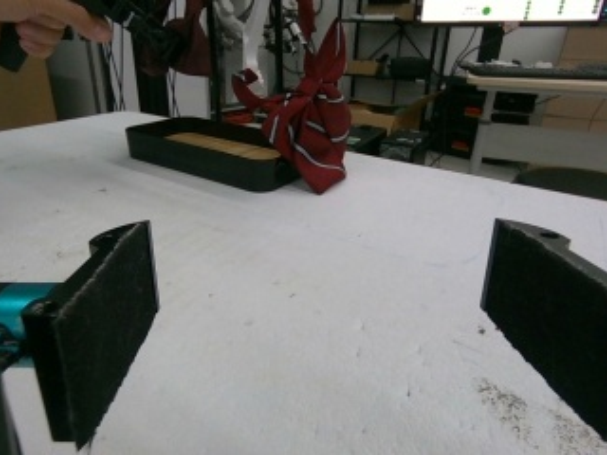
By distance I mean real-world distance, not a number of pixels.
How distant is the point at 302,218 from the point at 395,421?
183 mm

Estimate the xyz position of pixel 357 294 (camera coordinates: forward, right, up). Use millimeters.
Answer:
(231, 30, -37)

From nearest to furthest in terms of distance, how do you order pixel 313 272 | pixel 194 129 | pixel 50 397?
pixel 50 397 → pixel 313 272 → pixel 194 129

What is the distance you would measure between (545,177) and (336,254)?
3.586 ft

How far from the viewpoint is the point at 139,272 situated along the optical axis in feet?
0.29

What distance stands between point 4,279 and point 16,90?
1866 millimetres

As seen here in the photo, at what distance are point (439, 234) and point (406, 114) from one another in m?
2.46

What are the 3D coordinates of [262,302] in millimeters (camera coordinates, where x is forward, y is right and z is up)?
(220, -22, -40)

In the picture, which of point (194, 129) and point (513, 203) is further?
point (194, 129)

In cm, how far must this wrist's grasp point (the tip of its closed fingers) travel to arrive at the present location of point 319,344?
9.5

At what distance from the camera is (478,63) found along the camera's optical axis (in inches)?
61.00

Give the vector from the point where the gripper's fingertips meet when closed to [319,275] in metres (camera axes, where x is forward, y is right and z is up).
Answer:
(0.133, 0.008, -0.022)

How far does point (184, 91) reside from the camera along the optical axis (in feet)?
7.60

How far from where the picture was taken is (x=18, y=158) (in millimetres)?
427

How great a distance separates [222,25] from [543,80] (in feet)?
6.68

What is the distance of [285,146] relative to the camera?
0.34m

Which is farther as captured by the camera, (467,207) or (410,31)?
(410,31)

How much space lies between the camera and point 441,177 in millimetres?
421

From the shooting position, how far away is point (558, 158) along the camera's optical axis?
5.608 feet

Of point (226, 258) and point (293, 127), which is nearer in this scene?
point (226, 258)

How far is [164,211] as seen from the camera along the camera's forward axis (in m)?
0.32

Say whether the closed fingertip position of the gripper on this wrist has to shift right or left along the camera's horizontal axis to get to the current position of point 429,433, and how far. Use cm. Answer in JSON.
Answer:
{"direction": "right", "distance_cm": 4.5}

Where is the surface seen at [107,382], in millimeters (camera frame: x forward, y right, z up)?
(74, -36, -29)

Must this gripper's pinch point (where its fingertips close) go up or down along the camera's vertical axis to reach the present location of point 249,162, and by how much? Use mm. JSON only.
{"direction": "up", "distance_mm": 63}

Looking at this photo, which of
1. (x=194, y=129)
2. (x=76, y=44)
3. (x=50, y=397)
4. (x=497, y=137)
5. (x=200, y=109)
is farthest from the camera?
(x=200, y=109)

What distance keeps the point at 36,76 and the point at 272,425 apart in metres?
2.06

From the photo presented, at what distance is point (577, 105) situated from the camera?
1978 mm
